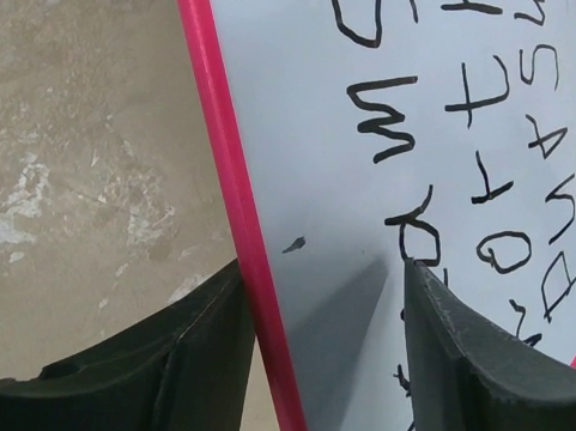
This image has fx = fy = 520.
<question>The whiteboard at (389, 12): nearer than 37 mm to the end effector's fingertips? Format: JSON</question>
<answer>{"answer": false}</answer>
